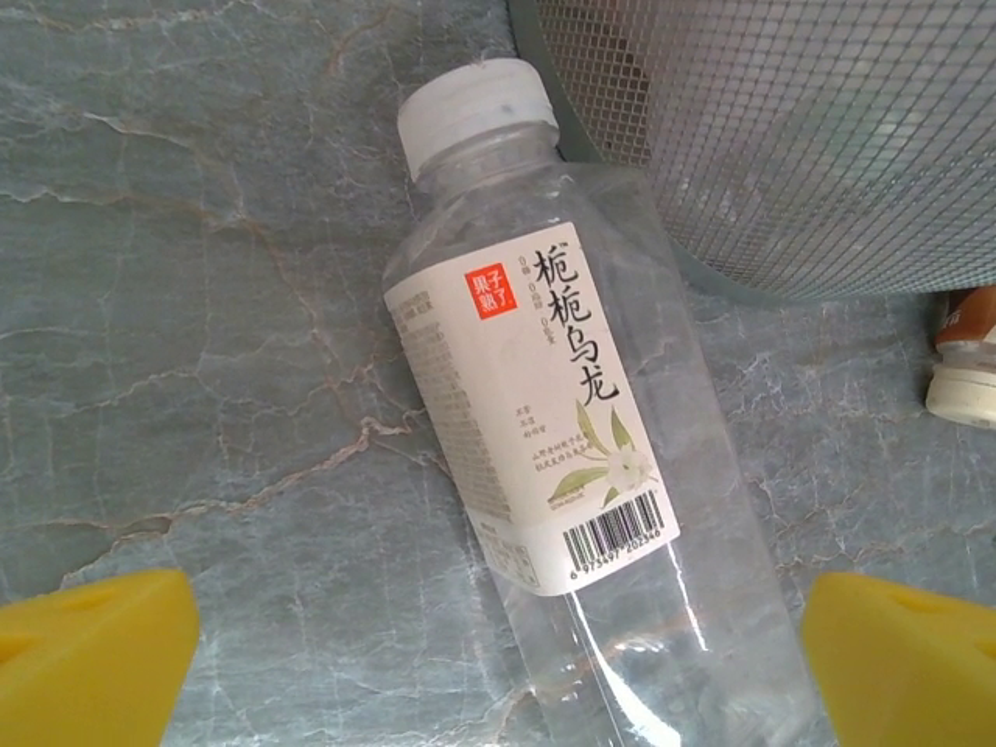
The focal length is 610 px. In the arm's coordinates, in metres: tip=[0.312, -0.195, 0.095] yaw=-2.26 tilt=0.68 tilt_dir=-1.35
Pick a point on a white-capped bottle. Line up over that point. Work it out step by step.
White-capped bottle: pixel (534, 291)
Going straight down, the gripper lands at: (367, 521)
Offset right in the picture ≈ 0.027 m
Offset up in the picture ≈ 0.057 m
Picture right, in the arm's axes = (cos(yaw), sin(yaw)) = (cos(-2.26), sin(-2.26)) = (-0.636, -0.772)
Picture up, in the arm's axes = (-sin(yaw), cos(yaw)) = (0.772, -0.636)
Move = offset right · picture right + offset up · picture up = 0.027 · (-0.636, -0.772) + 0.057 · (0.772, -0.636) = (0.027, -0.057) m
Goal = tip + move = (0.312, -0.195) + (0.027, -0.057) = (0.339, -0.252) m
Length of the move = √(0.027² + (-0.057)²) = 0.063 m
Already lined up (within 0.02 m)? 0.063 ≥ 0.02, so no
